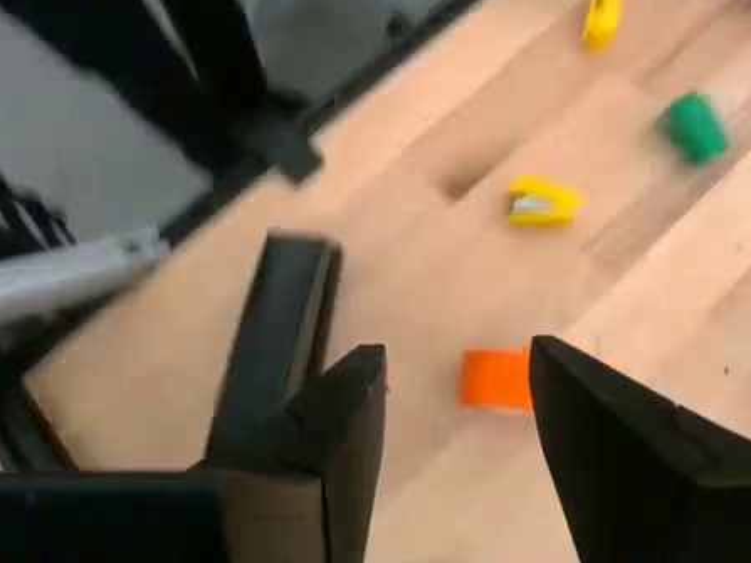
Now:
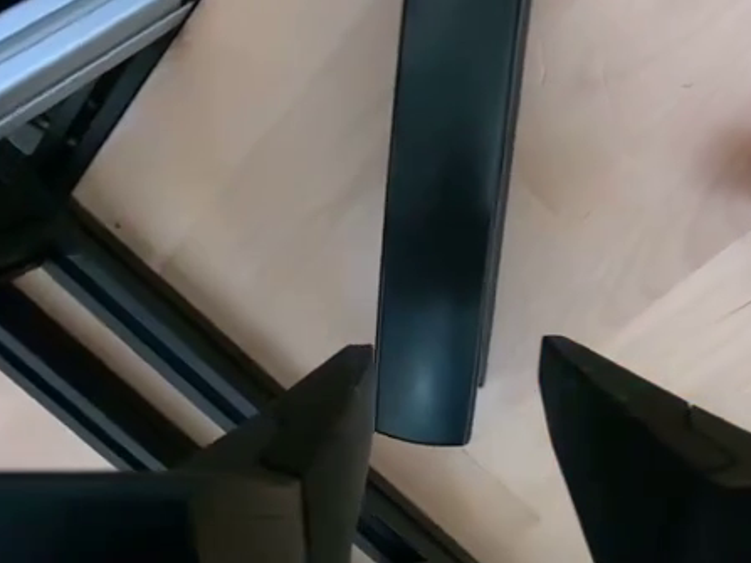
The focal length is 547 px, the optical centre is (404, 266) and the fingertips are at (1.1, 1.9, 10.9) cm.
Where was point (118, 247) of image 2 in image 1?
[41, 419]
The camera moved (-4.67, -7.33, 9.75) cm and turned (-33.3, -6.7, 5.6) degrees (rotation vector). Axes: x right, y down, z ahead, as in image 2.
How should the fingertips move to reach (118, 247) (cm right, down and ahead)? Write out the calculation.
In image 1: (41, 419)
Lens distortion: small
Corrected for the turn = (41, 419) rotated by (33.3, 6.7, -5.6) degrees = (129, 123)
Disparity in y = 123 - 247 = -124 px
Pixels from centre = 123 - 266 = -143 px
Depth = (focal length * move down - pixels from centre * move ahead) / disparity = (547 * (-7.33) - (-143) * 9.75) / (-124) = (-4009.51 - (-1394.25)) / (-124) = -2615.26 / (-124) = 21.1 cm
Right of the camera = (x - centre x) * depth / focal length = (118 - 404) * 21.1 / 547 = -11.0 cm
Down from the camera = (y - centre y) * depth / focal length = (247 - 266) * 21.1 / 547 = -0.7 cm
From the fingertips = (right, down, depth) - fingertips = (-11.0, -0.7, 21.1) - (1.1, 1.9, 10.9) = (-12.1, -2.6, 10.2) cm
Would closing now pinch that exact spot? no
